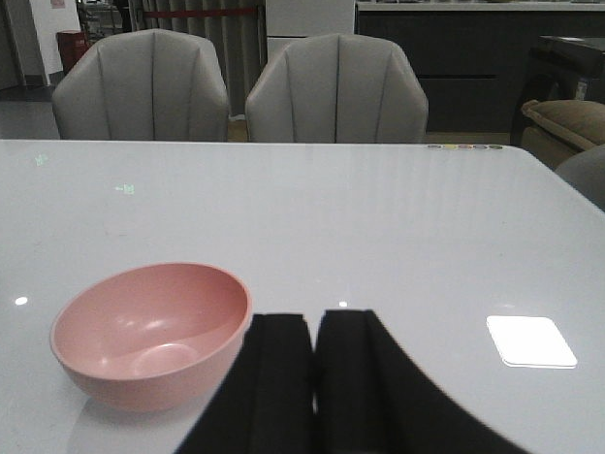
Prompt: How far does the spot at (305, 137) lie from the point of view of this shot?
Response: 52.3 inches

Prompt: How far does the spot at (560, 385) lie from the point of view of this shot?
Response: 13.9 inches

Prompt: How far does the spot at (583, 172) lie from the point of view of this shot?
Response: 27.9 inches

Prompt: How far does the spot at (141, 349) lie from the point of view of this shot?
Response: 14.7 inches

